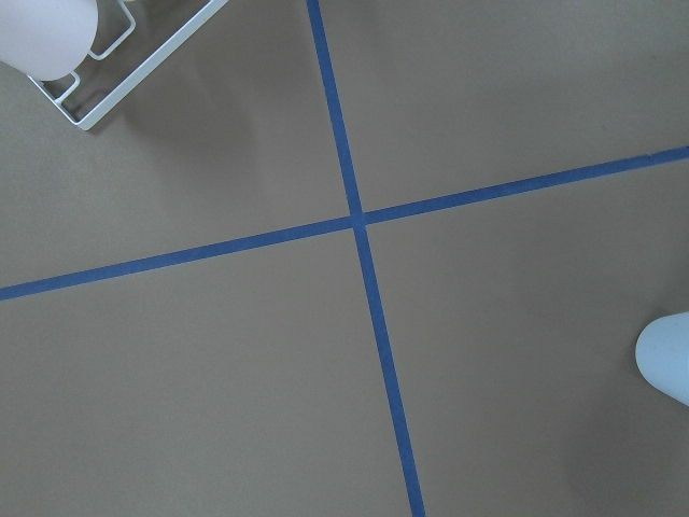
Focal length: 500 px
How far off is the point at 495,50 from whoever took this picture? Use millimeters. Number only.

401

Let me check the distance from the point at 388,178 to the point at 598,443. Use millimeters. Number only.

257

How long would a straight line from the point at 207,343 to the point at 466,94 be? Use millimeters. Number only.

285

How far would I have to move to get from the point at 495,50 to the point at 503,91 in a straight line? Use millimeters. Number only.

34

